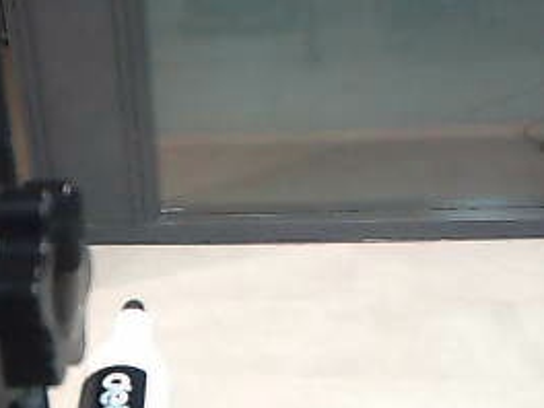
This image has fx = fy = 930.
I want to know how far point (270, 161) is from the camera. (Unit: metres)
Approx. 2.08 meters.
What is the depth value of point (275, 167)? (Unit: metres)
Approx. 2.09 meters.
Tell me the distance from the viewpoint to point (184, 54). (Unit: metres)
Approx. 1.98 meters.
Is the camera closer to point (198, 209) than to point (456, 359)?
No.
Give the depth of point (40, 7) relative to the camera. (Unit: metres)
Approx. 1.91 meters.
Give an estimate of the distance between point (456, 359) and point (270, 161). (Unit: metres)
Approx. 0.62 meters.
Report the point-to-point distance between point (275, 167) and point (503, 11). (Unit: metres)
Approx. 0.55 meters.
